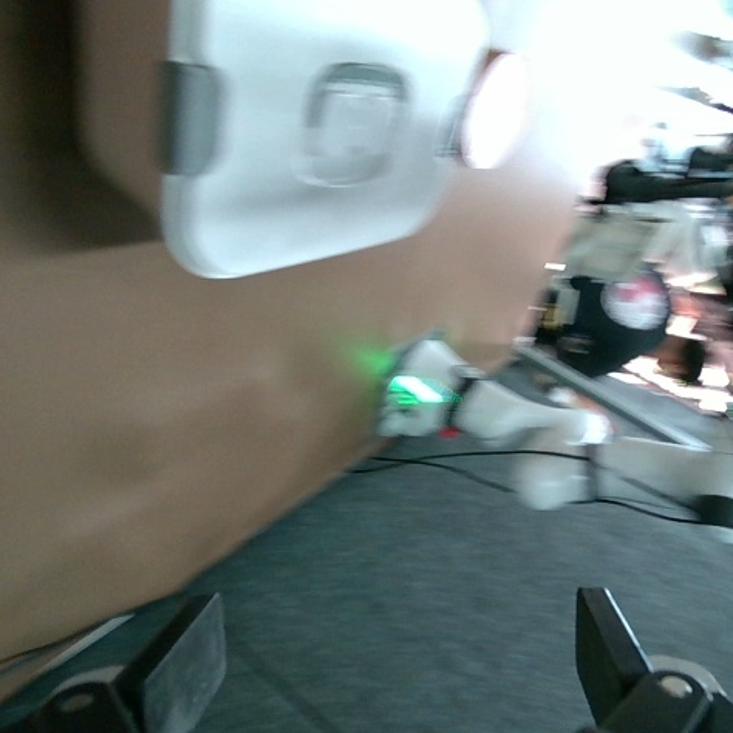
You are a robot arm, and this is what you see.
<question>What forward distance along the gripper's pointing direction separates the fingertips from the box seen at column 313, row 153?
(A) 316 millimeters
(B) 220 millimeters</question>
<answer>A</answer>
<question>Tell me the up/down offset of the box seen at column 313, row 153 relative to the end effector's line of sight in the wrist image.
(A) up: 208 millimeters
(B) down: 208 millimeters</question>
<answer>A</answer>
<question>Side offset from my fingertips to the box seen at column 313, row 153?
(A) right: 89 millimeters
(B) left: 89 millimeters</question>
<answer>B</answer>
